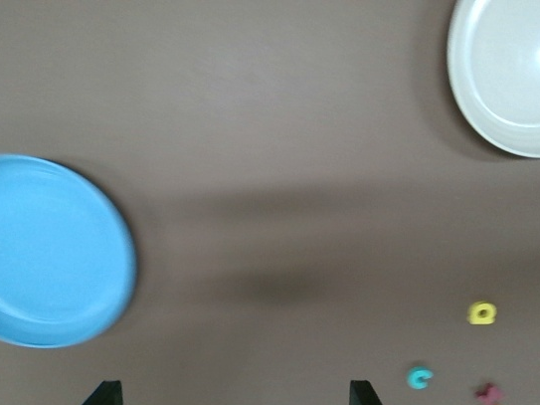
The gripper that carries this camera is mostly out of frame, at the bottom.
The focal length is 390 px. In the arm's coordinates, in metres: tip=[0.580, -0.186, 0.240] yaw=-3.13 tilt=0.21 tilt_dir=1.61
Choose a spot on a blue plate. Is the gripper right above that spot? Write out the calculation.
Blue plate: pixel (38, 251)
Going straight down, the gripper lands at: (249, 233)
Offset right in the picture ≈ -0.218 m
Offset up in the picture ≈ -0.013 m
Picture right, in the arm's axes = (cos(yaw), sin(yaw)) = (cos(-3.13), sin(-3.13)) = (-1.000, -0.012)
Picture up, in the arm's axes = (-sin(yaw), cos(yaw)) = (0.012, -1.000)
Move = offset right * picture right + offset up * picture up = -0.218 * (-1.000, -0.012) + (-0.013) * (0.012, -1.000) = (0.218, 0.016) m
New position = tip + move = (0.580, -0.186) + (0.218, 0.016) = (0.798, -0.170) m
Length of the move = sqrt(0.218^2 + 0.016^2) = 0.219 m
Lined up (within 0.02 m)? 0.219 >= 0.02, so no
